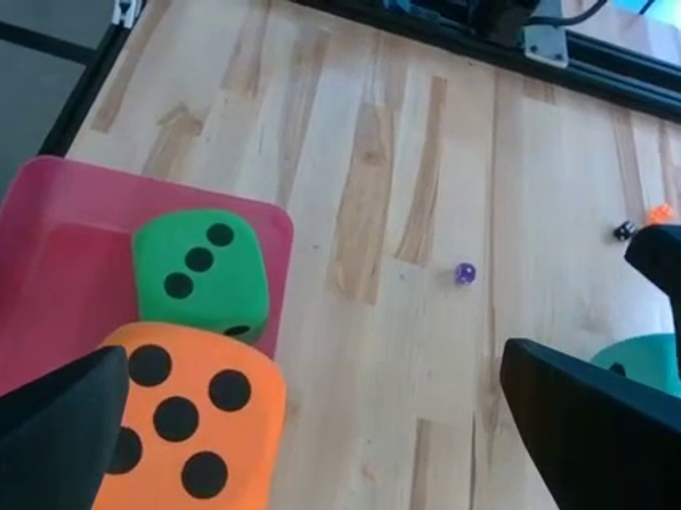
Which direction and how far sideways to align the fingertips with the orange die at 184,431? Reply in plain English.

The off-center distance of the orange die at 184,431 from the gripper centerline is 4.6 centimetres left.

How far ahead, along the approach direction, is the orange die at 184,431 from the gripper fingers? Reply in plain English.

Looking down the gripper's axis, the fingertips are behind the orange die at 184,431 by 6.7 centimetres.

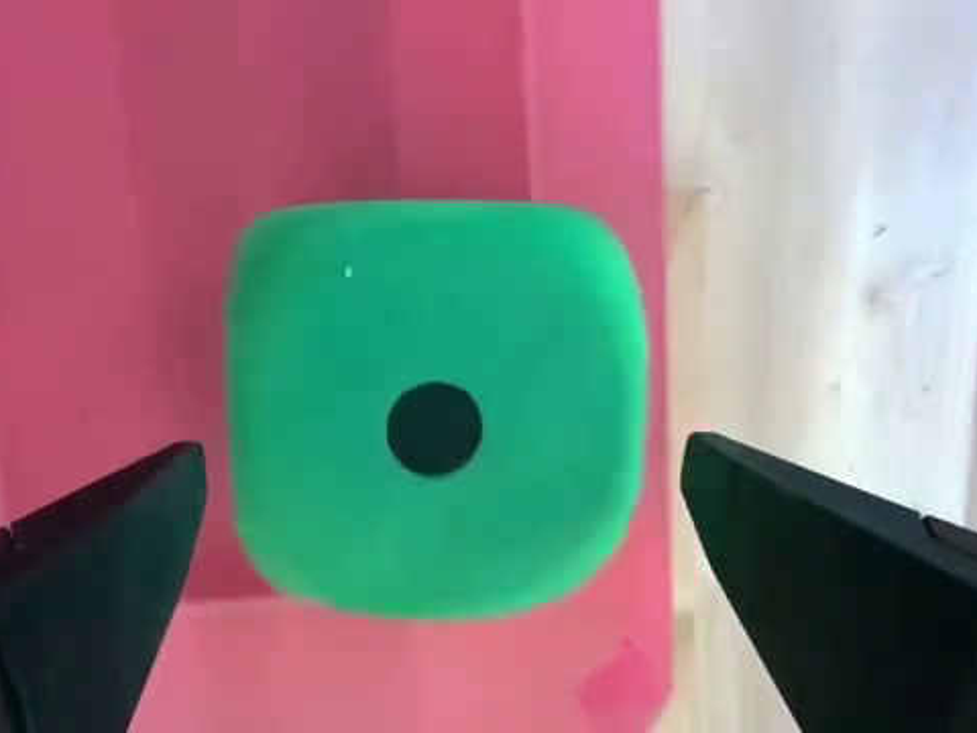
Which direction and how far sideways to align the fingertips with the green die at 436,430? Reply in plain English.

The off-center distance of the green die at 436,430 from the gripper centerline is 0.4 centimetres left.

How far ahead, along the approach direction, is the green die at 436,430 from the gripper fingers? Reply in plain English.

Looking down the gripper's axis, the fingertips are behind the green die at 436,430 by 1.1 centimetres.

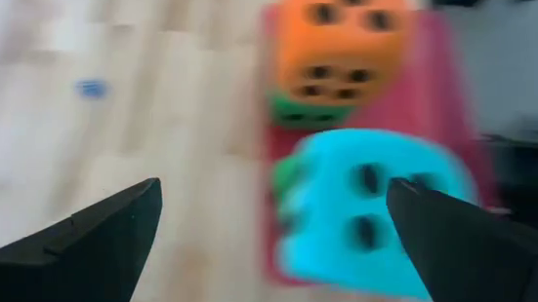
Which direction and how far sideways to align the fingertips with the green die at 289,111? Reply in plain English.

The off-center distance of the green die at 289,111 from the gripper centerline is 2.6 centimetres right.

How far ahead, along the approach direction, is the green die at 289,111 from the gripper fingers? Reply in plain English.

Looking down the gripper's axis, the fingertips are behind the green die at 289,111 by 17.5 centimetres.

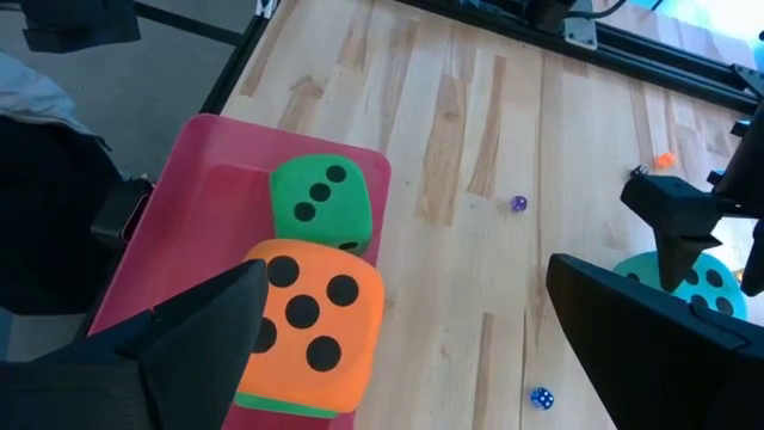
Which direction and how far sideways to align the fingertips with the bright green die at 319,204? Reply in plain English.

The off-center distance of the bright green die at 319,204 from the gripper centerline is 5.9 centimetres left.

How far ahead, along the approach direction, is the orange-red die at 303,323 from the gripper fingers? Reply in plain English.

Looking down the gripper's axis, the fingertips are behind the orange-red die at 303,323 by 6.6 centimetres.

